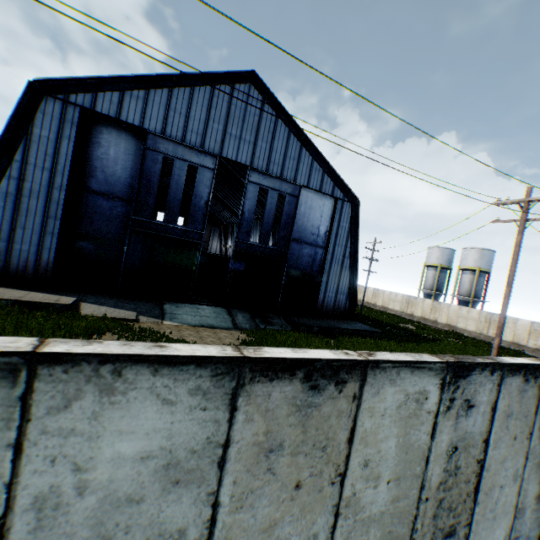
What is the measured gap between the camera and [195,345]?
1970mm

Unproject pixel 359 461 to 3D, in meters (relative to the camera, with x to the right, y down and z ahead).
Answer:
(0.84, 1.81, 2.56)

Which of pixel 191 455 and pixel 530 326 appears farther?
pixel 530 326

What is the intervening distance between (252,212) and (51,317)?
530 inches

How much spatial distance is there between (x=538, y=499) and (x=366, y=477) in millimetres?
4372

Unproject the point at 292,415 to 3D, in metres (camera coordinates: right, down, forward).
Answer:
(0.18, 1.17, 2.18)

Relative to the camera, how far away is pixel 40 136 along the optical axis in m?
14.8

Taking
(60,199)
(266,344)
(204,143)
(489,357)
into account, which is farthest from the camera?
(204,143)

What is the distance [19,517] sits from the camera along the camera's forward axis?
1.47m

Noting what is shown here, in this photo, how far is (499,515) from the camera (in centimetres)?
392

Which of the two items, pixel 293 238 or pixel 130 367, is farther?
pixel 293 238

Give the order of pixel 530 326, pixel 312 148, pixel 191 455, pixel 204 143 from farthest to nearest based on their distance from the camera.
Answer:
pixel 530 326
pixel 312 148
pixel 204 143
pixel 191 455

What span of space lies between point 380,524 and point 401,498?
341mm

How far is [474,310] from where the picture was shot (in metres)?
34.1

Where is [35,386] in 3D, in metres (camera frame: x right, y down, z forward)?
(-1.25, 0.62, 1.44)

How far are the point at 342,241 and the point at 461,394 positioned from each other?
2199 cm

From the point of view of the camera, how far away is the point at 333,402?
2.35 meters

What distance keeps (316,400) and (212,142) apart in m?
19.7

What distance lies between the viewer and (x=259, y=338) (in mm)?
14484

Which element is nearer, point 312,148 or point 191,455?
point 191,455

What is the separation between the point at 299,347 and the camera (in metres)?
15.1

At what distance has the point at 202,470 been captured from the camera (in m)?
1.90

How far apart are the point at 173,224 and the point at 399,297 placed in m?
38.6
